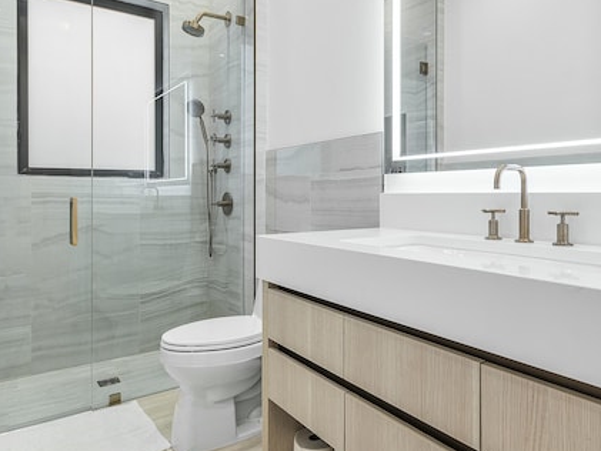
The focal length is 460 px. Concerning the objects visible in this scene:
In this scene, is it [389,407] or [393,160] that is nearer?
[389,407]

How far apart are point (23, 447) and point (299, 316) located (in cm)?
141

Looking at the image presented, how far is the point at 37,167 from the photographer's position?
2.11 metres

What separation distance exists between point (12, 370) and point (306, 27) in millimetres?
2008

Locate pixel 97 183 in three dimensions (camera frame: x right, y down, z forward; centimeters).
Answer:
(-93, -20, 217)

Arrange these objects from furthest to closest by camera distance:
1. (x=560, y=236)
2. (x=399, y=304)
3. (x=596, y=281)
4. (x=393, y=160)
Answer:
(x=393, y=160) > (x=560, y=236) > (x=399, y=304) > (x=596, y=281)

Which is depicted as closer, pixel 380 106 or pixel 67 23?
pixel 380 106

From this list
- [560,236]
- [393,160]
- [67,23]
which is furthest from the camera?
[67,23]

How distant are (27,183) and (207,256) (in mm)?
876

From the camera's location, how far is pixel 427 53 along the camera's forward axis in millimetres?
1531

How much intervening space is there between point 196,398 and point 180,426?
0.37 feet

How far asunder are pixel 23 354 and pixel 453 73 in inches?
84.6

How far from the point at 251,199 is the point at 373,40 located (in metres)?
1.08

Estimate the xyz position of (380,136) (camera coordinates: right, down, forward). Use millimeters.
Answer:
(301, -334, 1669)

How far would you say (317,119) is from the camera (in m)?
2.00

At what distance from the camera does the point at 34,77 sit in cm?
209

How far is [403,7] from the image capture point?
5.20 ft

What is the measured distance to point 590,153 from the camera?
1.10m

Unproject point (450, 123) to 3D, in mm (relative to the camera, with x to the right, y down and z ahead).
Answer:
(499, -340, 1470)

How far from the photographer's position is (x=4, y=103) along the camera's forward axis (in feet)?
6.65

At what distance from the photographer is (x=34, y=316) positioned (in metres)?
2.15

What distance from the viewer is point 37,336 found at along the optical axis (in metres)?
2.15

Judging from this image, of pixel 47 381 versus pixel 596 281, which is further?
pixel 47 381
